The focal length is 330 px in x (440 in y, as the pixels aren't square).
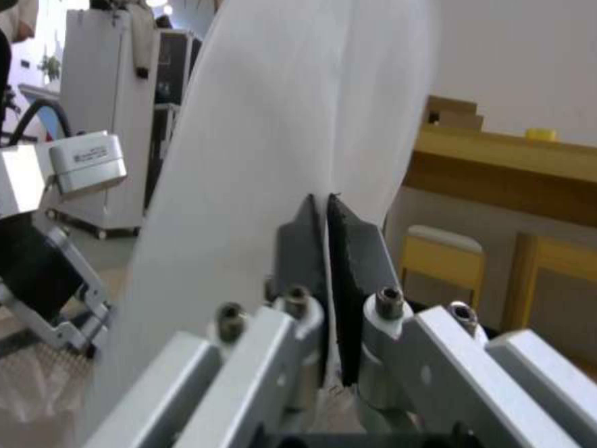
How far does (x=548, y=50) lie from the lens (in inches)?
67.05

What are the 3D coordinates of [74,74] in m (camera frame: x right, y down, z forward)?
(-1.335, -0.668, 1.933)

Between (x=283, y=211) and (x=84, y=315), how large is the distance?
0.14 m

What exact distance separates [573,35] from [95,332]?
2.24m

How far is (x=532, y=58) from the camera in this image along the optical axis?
173.0 cm

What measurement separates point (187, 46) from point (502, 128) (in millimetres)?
2505

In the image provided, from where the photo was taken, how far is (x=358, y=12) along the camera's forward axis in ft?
0.48

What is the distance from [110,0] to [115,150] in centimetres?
201.8

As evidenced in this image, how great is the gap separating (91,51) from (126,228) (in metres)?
0.80

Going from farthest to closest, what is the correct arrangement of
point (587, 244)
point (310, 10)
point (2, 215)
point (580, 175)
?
point (587, 244)
point (580, 175)
point (2, 215)
point (310, 10)

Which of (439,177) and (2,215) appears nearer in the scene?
(2,215)

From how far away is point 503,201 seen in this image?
1778mm

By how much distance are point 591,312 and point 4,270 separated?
223.4 cm

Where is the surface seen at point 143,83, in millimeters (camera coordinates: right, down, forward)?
(-944, -642, 1984)

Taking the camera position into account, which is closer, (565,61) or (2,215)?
(2,215)

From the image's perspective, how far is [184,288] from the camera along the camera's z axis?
14.7 cm

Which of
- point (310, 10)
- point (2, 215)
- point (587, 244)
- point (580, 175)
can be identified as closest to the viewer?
point (310, 10)

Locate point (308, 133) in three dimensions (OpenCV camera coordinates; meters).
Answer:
(0.004, -0.031, 0.148)

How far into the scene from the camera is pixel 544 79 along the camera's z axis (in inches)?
67.49

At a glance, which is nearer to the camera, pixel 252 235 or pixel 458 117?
pixel 252 235

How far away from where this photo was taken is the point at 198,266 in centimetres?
14.8

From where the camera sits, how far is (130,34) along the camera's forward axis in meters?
1.84

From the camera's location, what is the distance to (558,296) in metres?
1.71
